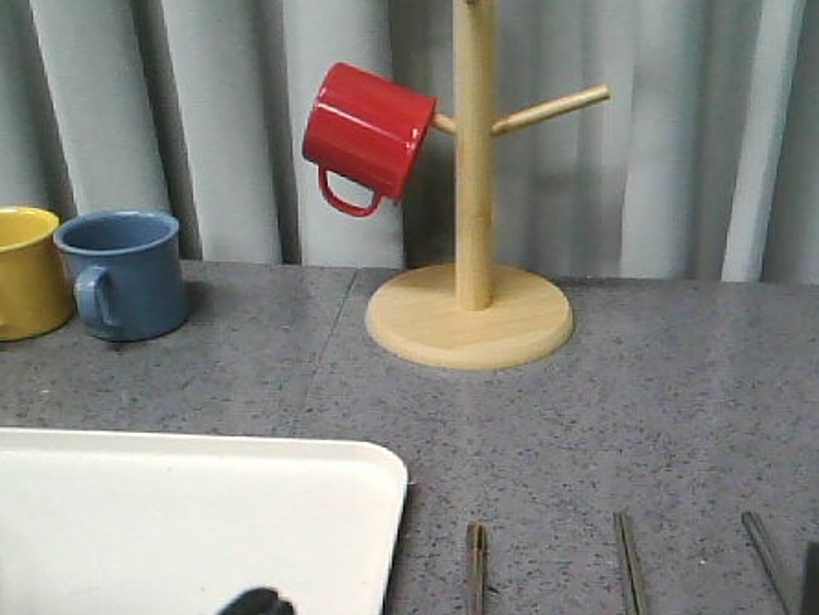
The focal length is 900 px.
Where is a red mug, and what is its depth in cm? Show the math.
Location: (369, 137)
Endpoints: (307, 122), (413, 165)
Size in the image = √((413 - 307)² + (165 - 122)²) = 114 px
Physical size ≈ 6.9 cm
Distance from the camera = focal length × physical size / size in the image = 900 × 6.9 / 114 = 54.5 cm
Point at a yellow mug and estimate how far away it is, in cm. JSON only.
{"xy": [4, 269], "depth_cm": 58.2}
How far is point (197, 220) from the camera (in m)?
0.721
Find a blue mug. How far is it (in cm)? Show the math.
Location: (131, 273)
Endpoints: (113, 211), (131, 341)
Size in the image = √((131 - 113)² + (341 - 211)²) = 131 px
Physical size ≈ 9.1 cm
Distance from the camera = focal length × physical size / size in the image = 900 × 9.1 / 131 = 62.5 cm
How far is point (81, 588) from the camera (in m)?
0.416
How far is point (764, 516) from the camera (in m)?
0.484
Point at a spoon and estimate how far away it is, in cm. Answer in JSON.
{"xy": [764, 558], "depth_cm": 45.4}
